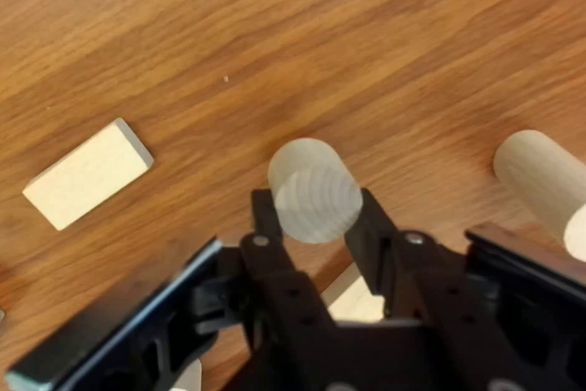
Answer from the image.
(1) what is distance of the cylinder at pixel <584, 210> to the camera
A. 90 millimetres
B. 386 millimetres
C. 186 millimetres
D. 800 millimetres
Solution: C
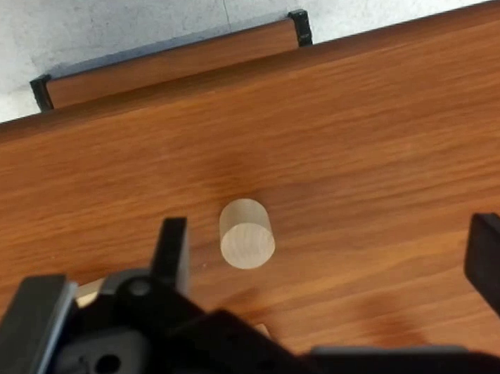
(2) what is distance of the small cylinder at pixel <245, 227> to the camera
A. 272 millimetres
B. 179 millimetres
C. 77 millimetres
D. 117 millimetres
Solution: A
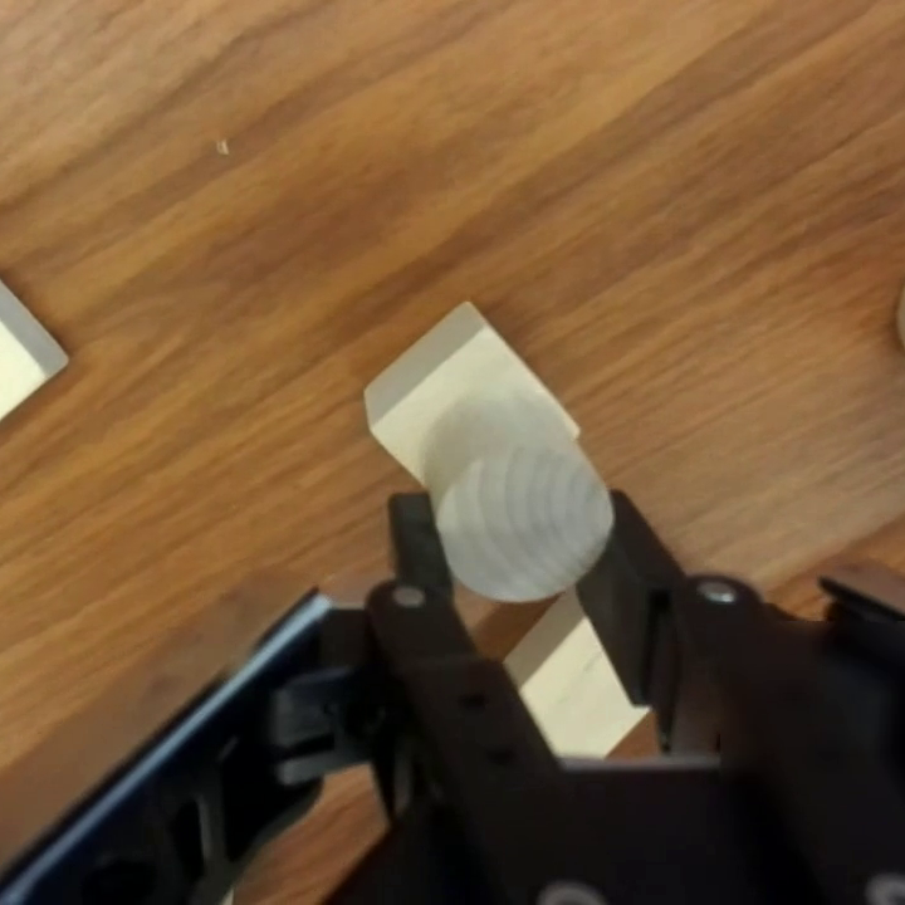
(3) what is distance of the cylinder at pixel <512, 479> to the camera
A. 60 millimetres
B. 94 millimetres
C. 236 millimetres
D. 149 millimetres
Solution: D
